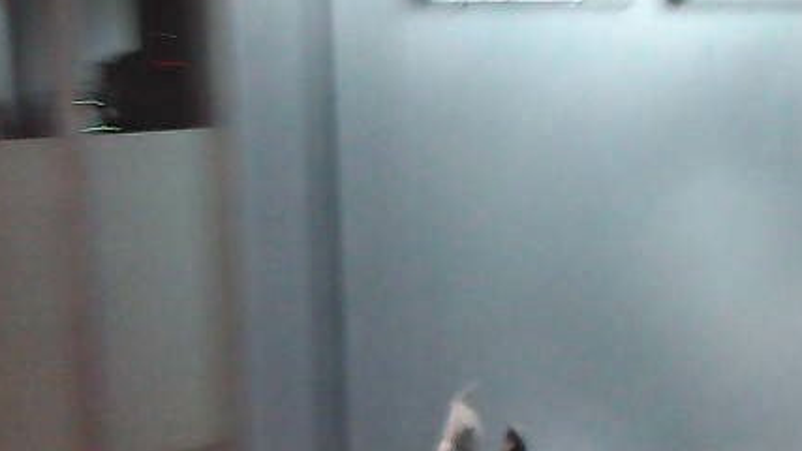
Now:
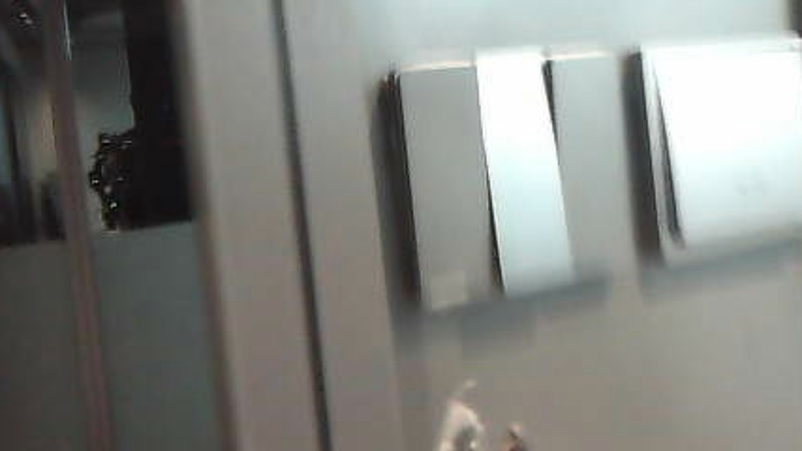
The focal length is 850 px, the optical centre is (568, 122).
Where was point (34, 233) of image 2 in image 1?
[30, 135]
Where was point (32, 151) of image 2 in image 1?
[34, 55]
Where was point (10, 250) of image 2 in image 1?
[8, 154]
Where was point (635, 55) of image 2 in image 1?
out of view
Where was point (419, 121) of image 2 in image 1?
out of view
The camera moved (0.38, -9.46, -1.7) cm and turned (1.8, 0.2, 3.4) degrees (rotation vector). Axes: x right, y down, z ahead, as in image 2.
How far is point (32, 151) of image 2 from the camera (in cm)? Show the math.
In image 1: (34, 55)
Lens distortion: small
Corrected for the turn = (34, 55) rotated by (-1.8, -0.2, -3.4) degrees = (28, 114)
Parallax in y = 114 − 151 = -37 px
Pixels from centre = 114 − 122 = -8 px
Depth = (focal length × move down − pixels from centre × move ahead) ÷ parallax = (850 × (-9.46) − (-8) × (-1.7)) ÷ (-37) = (-8041 − 13.6) ÷ (-37) = -8054.6 ÷ (-37) = 217.7 cm
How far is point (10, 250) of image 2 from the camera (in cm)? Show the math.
In image 1: (8, 154)
Lens distortion: small
Corrected for the turn = (8, 154) rotated by (-1.8, -0.2, -3.4) degrees = (6, 214)
Parallax in y = 214 − 250 = -36 px
Pixels from centre = 214 − 122 = 92 px
Depth = (focal length × move down − pixels from centre × move ahead) ÷ parallax = (850 × (-9.46) − 92 × (-1.7)) ÷ (-36) = (-8041 − (-156.4)) ÷ (-36) = -7884.6 ÷ (-36) = 219.0 cm
